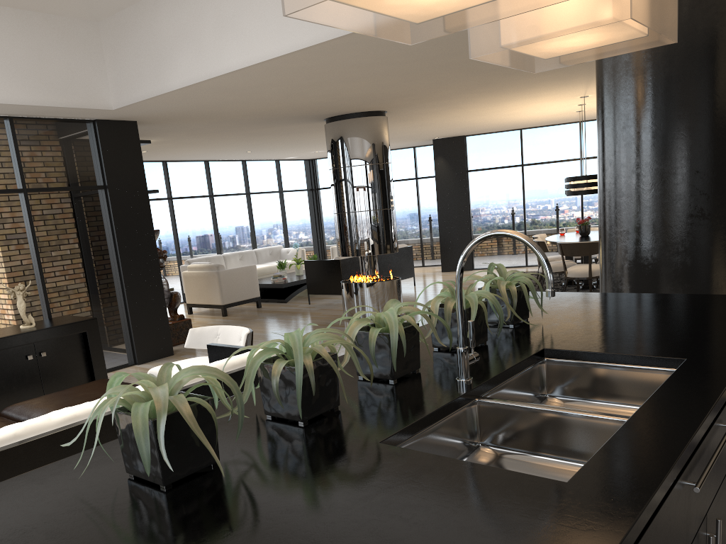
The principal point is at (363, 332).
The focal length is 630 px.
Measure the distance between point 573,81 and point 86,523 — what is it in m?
7.50

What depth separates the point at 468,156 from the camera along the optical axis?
12.7m

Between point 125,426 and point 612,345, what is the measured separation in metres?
1.47

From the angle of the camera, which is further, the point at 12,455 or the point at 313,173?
the point at 313,173

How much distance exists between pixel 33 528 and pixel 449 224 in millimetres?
12439

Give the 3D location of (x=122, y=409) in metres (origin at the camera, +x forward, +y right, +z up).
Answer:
(1.30, -0.50, -0.16)

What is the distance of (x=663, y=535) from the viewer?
1096mm

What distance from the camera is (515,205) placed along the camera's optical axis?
12.7 metres

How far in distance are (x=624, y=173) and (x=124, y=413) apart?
3.30m

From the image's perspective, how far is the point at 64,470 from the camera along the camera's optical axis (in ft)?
4.54

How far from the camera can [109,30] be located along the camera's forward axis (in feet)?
19.8

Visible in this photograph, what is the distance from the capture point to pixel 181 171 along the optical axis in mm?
12243

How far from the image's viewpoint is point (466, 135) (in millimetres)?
12628

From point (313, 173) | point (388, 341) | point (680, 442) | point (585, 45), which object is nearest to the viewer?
point (680, 442)

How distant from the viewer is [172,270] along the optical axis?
12.2m

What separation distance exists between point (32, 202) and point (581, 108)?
8.04 m

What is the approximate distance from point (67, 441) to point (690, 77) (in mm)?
3692

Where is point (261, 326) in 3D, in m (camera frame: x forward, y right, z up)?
(9.01, -1.45, 0.08)

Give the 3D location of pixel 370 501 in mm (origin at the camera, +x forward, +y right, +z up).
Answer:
(1105, 13, -299)

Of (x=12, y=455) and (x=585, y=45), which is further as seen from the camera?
(x=12, y=455)

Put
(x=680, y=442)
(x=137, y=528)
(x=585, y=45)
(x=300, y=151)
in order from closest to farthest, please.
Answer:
1. (x=137, y=528)
2. (x=680, y=442)
3. (x=585, y=45)
4. (x=300, y=151)

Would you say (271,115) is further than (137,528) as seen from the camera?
Yes

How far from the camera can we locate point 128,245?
23.2 feet
